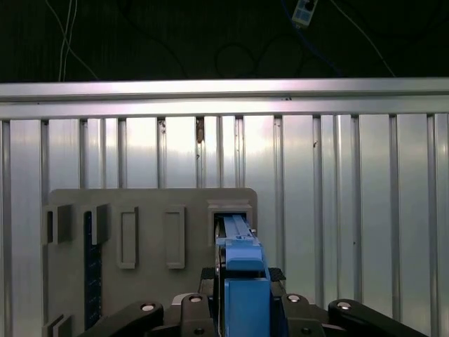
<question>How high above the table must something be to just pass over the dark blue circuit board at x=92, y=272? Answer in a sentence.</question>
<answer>Measured up from the table, the highest point of the dark blue circuit board at x=92, y=272 is at 33 millimeters.</answer>
